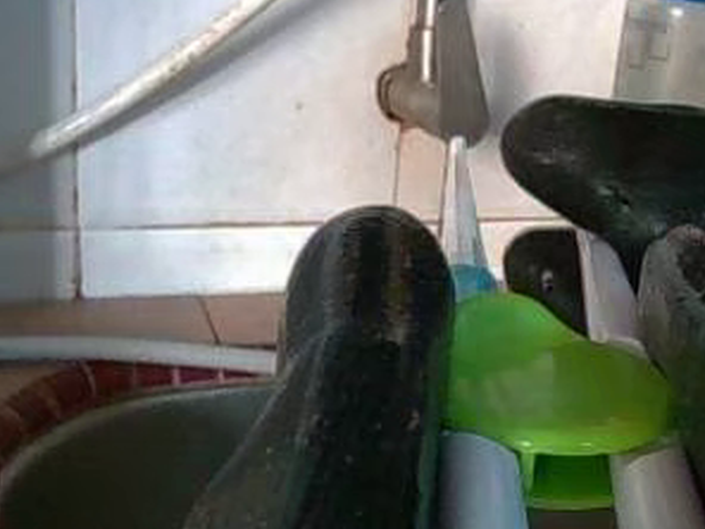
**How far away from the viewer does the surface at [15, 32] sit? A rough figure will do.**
18 in

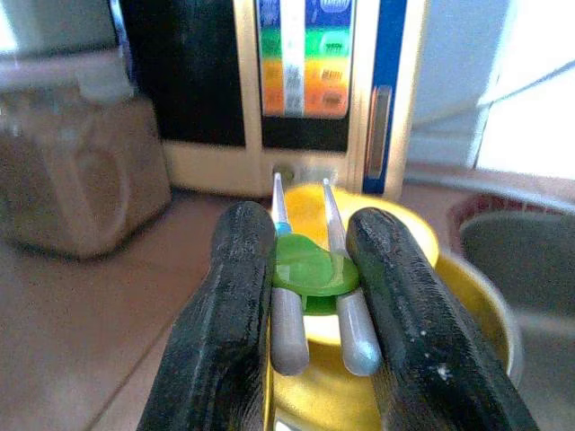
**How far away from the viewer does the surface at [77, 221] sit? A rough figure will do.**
10 in

